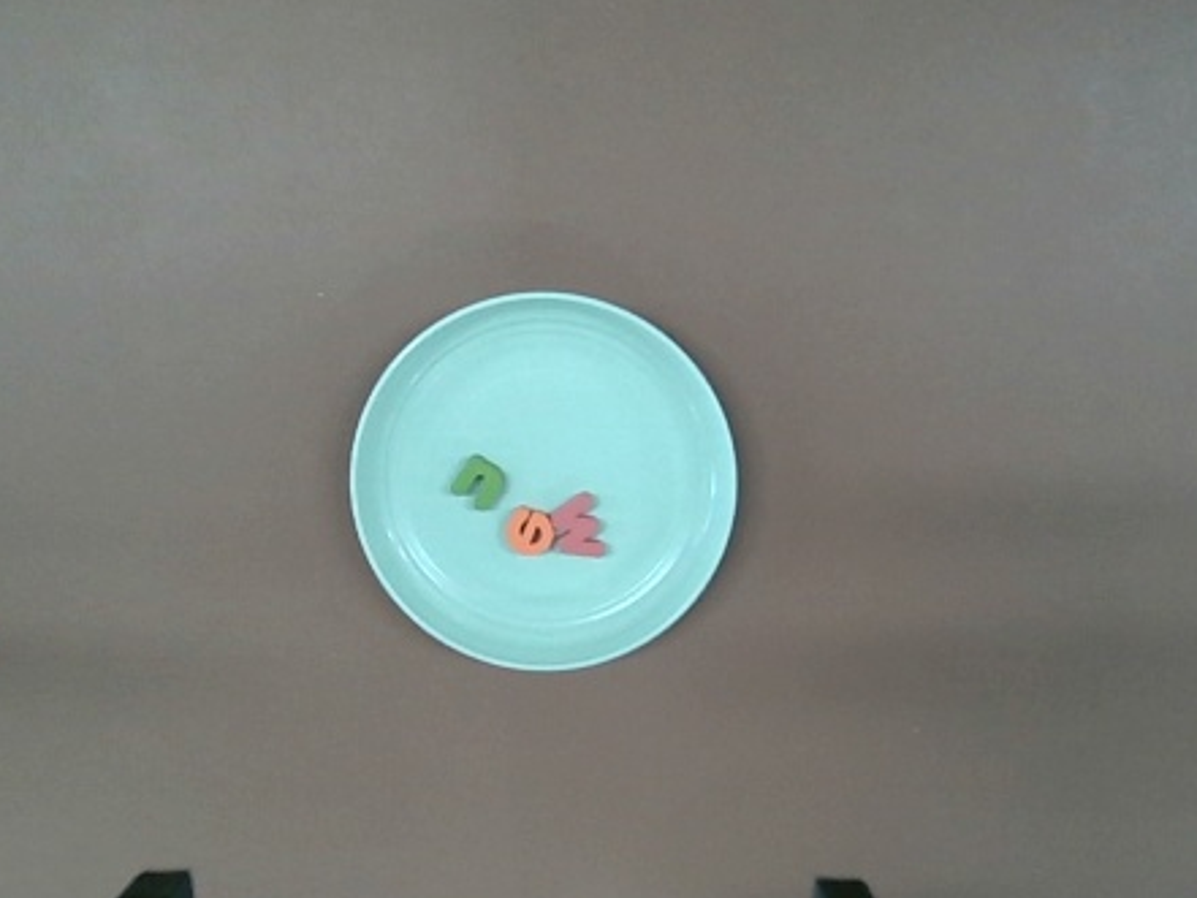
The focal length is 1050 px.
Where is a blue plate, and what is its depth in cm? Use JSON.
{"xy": [565, 392], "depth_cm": 54.9}
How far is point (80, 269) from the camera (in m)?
0.549
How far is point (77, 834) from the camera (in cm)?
62.7
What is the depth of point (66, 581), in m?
0.589
